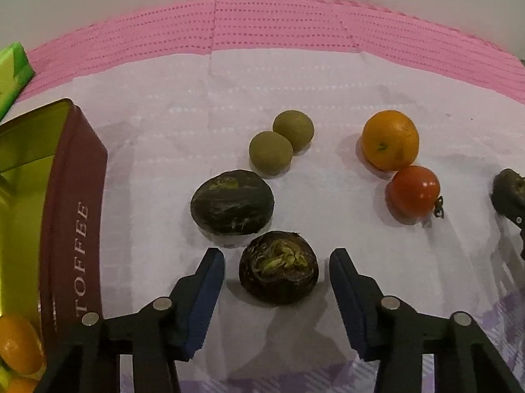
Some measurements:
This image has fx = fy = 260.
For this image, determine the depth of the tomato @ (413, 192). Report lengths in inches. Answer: The tomato @ (413, 192) sits about 5 inches away.
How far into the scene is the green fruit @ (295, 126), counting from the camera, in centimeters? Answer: The green fruit @ (295, 126) sits about 15 centimeters away.
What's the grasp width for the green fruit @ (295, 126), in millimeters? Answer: Roughly 25 millimeters.
